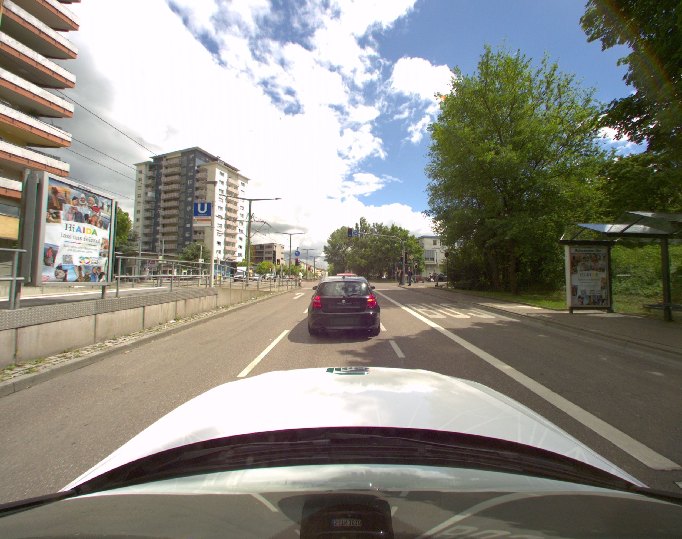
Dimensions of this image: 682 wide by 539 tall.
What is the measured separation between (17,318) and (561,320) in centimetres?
1119

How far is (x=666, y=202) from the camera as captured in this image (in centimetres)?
2341

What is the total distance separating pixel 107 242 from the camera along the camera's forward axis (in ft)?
18.0

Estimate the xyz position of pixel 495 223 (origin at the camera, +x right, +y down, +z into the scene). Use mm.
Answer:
(7407, -2182, 12469)

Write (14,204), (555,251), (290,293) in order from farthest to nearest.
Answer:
(14,204), (290,293), (555,251)

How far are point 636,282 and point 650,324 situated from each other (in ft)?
25.0

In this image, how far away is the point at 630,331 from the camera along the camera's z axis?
18.6ft

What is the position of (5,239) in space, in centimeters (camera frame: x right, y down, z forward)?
(-2745, -242, 2182)

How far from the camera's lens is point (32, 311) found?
415 centimetres

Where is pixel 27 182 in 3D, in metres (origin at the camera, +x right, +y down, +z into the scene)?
(-5.02, -1.38, 4.26)

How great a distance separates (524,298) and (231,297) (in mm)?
13532

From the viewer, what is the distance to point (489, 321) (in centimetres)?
767

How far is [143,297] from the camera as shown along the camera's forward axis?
6366 mm

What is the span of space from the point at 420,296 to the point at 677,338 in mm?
10916

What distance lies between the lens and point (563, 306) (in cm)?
962

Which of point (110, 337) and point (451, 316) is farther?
point (451, 316)

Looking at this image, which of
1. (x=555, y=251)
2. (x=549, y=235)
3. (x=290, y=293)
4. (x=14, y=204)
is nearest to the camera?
(x=555, y=251)

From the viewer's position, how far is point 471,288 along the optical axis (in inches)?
781

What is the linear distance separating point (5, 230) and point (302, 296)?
80.9 feet

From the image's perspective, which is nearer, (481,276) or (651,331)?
(651,331)

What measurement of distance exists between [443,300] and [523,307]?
160 inches

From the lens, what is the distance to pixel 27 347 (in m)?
4.13

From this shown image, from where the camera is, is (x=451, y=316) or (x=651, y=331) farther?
(x=451, y=316)
